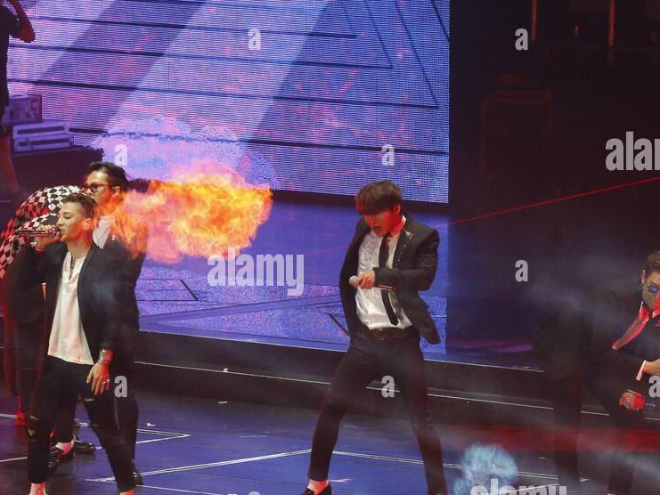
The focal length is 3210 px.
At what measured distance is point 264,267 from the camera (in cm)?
2962

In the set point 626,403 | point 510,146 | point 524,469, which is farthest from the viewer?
point 510,146

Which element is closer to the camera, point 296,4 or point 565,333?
point 565,333

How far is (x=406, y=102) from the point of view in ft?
97.6

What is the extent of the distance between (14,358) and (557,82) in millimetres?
10595

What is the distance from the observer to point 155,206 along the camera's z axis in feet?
106

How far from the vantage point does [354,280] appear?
52.6 ft

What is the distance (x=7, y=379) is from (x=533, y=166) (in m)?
11.1

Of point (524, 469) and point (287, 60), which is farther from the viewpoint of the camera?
point (287, 60)

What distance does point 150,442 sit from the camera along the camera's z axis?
66.1 feet

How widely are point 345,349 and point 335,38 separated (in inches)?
305

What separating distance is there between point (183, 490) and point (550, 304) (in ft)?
33.3

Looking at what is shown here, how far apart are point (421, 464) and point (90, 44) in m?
13.8

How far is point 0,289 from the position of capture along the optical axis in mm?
19364

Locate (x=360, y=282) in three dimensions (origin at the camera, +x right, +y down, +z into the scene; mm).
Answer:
(150, 175, 15937)

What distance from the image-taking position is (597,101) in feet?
92.8

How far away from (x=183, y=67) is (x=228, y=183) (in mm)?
1410

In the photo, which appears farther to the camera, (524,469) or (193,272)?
(193,272)

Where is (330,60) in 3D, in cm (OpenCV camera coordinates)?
(1, -177, 3024)

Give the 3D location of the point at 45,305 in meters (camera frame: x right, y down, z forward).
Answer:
(-1.40, 0.29, 15.82)

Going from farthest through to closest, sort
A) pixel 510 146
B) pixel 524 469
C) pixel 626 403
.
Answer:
pixel 510 146 → pixel 524 469 → pixel 626 403

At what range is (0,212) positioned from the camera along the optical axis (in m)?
32.1

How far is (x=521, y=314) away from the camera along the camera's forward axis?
85.6 ft
